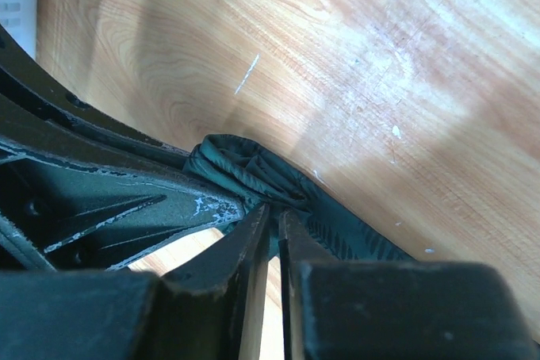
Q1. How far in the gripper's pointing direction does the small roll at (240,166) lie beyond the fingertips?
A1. 1.6 centimeters

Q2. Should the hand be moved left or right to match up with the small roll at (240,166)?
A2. left

